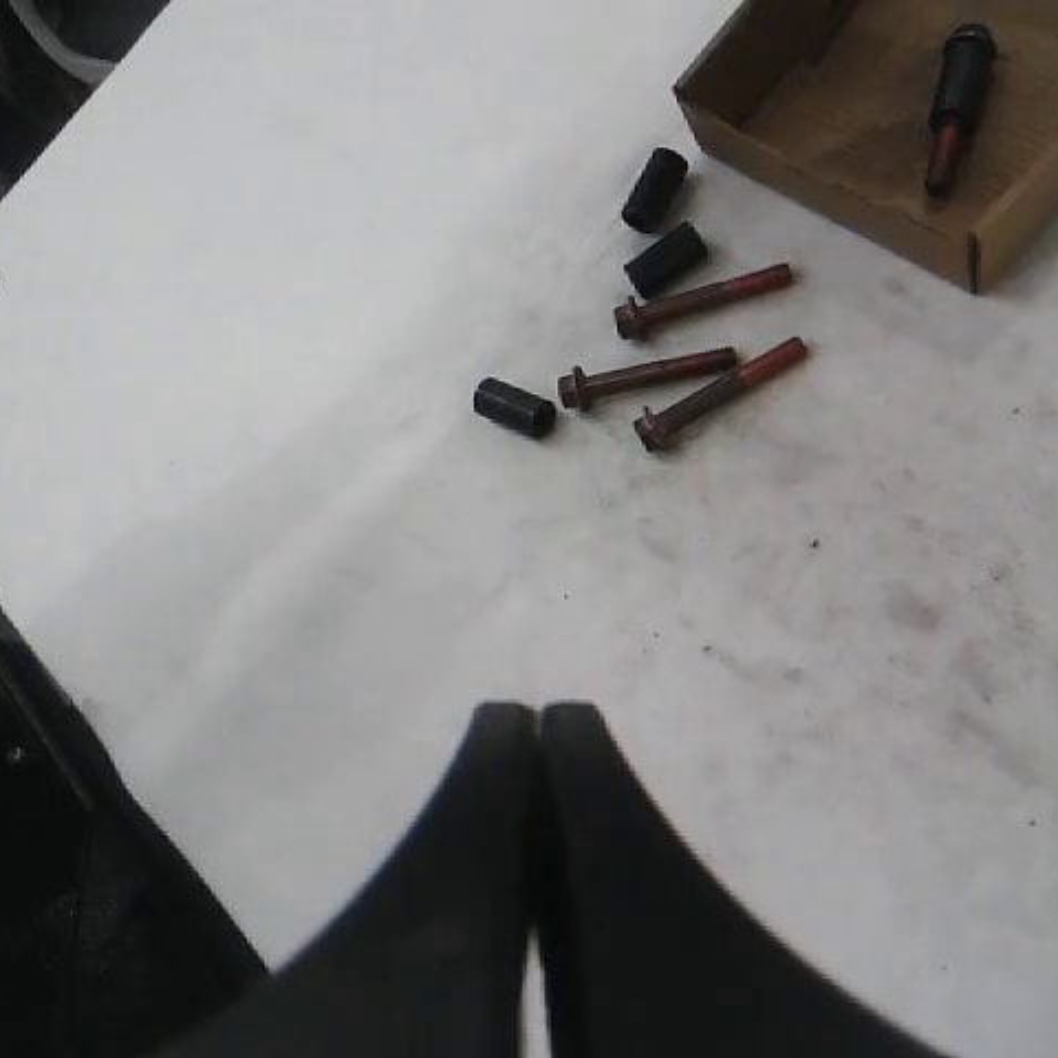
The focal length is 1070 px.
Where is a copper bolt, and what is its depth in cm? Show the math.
Location: (635, 318)
Opposite edges: (618, 324), (788, 265)
Apparent size = √((788 − 618)² + (324 − 265)²) = 180 px
Physical size ≈ 7.3 cm
Distance from the camera = focal length × physical size ÷ apparent size = 1070 × 7.3 ÷ 180 = 43.4 cm
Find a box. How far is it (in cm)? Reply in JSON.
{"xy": [807, 93], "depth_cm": 47.3}
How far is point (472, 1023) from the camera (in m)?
0.062
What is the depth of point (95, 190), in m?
0.670
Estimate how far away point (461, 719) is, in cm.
42.6
